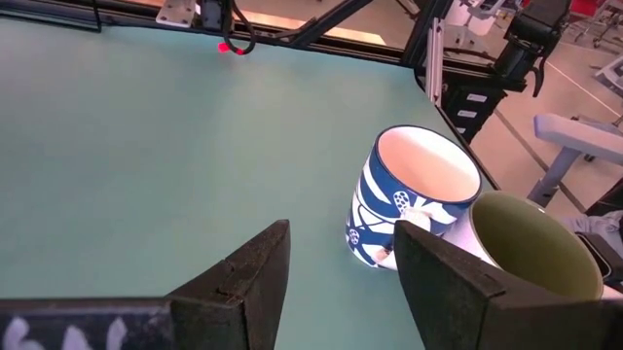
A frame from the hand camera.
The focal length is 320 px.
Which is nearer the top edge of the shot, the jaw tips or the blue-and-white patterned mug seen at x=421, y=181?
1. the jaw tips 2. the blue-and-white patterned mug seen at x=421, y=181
2
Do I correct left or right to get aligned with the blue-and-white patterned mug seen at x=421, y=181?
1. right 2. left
1
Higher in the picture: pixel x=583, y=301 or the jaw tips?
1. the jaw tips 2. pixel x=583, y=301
1
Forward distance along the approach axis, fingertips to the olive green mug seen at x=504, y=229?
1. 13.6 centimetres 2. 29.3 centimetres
1
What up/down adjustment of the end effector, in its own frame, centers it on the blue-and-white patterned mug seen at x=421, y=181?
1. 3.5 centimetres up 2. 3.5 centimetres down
2
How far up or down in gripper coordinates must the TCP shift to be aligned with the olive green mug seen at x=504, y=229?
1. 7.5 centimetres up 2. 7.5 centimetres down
2
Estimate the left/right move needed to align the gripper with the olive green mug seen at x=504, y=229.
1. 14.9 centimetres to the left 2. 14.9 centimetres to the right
2
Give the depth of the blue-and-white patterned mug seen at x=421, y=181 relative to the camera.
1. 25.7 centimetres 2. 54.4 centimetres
1
